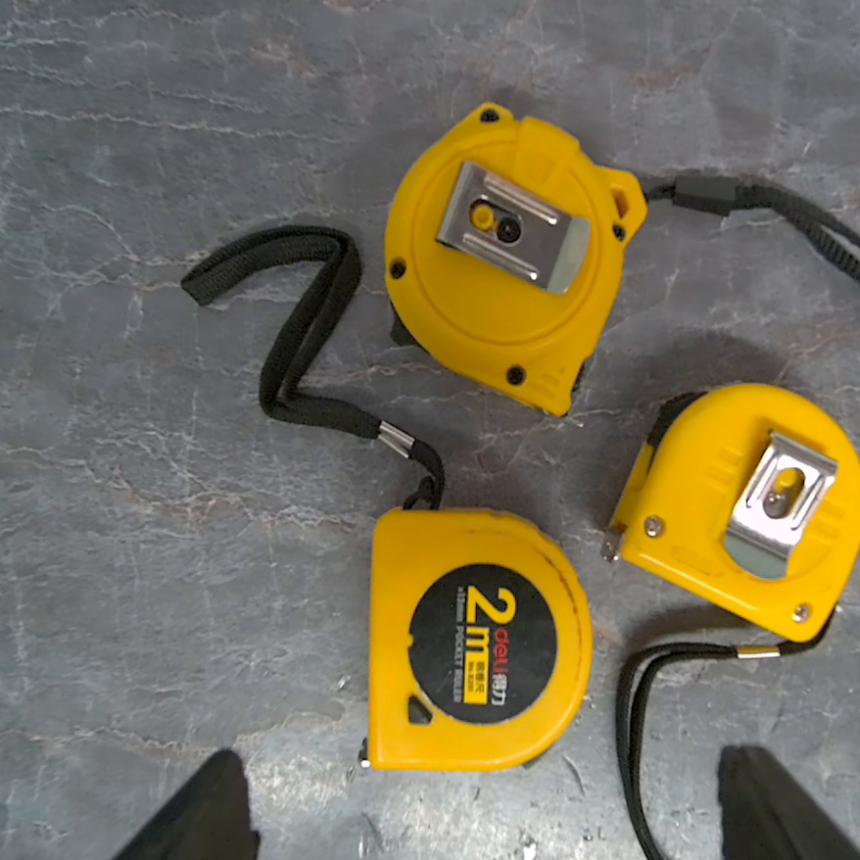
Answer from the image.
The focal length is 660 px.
- What's the distance from my viewpoint to the black label? [millimetres] No need to be exact.
- 157 mm
- At what distance from the camera does the small tape measure near (516, 220) appear? [millimetres] No need to be exact.
- 155 mm
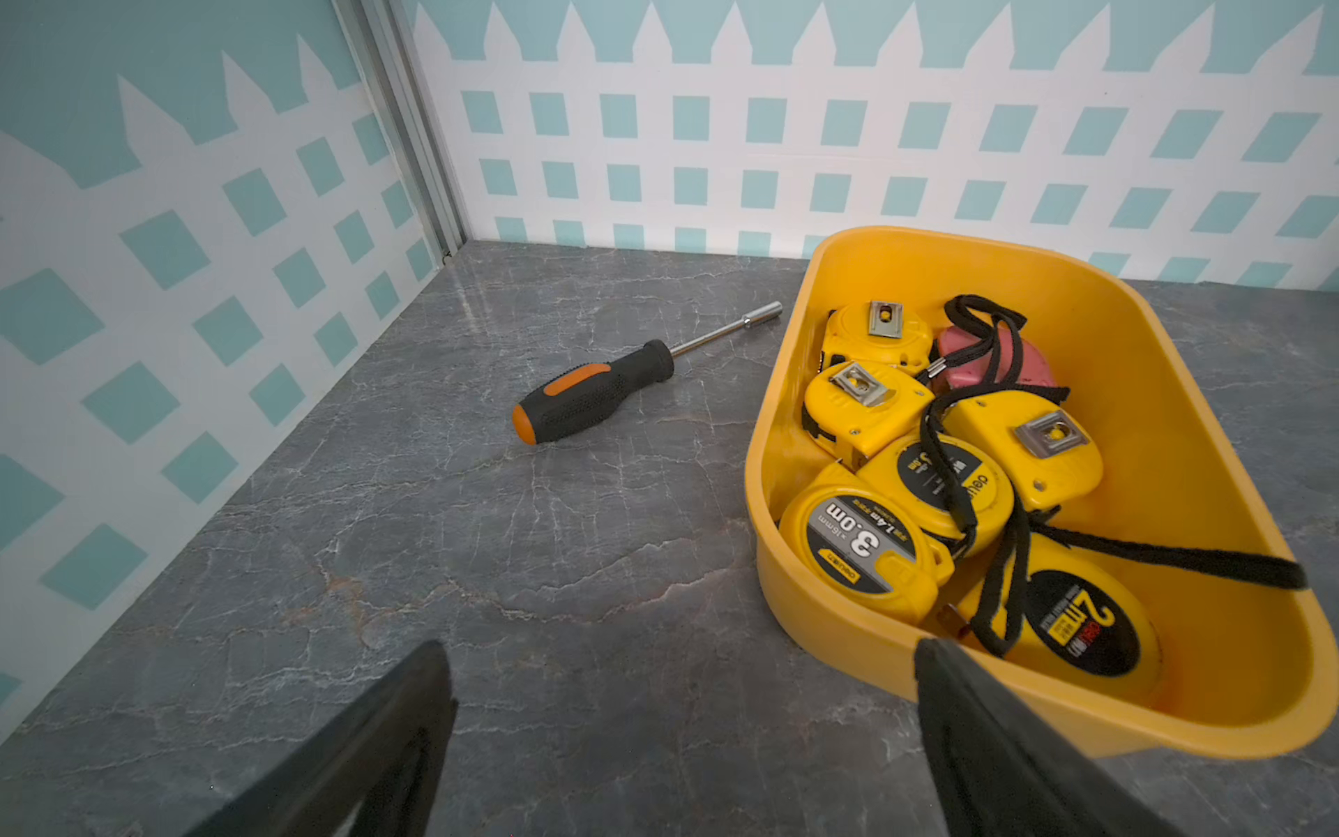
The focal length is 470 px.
- What's the distance from my viewpoint to the tape measure near (862, 545)? [millimetres] No need to be exact.
- 176 mm
- At what distance from the camera does the clip-up yellow measure near (867, 402) appear? [millimetres] No need to be exact.
- 237 mm
